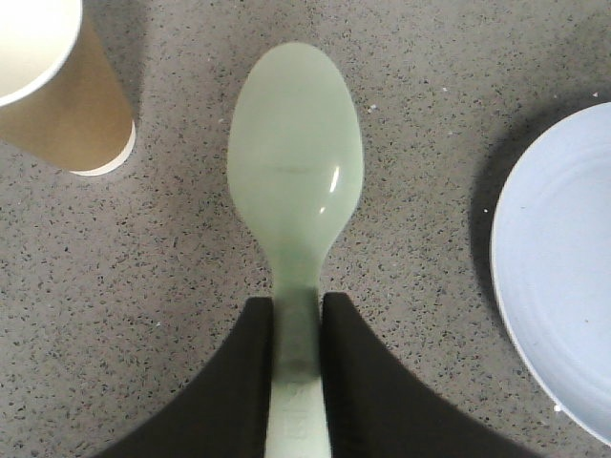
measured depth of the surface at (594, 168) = 32.1 centimeters
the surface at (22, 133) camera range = 22.2 centimeters
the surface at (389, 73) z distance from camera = 34.4 centimeters
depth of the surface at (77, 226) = 30.7 centimeters
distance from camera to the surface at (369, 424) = 6.6 centimeters
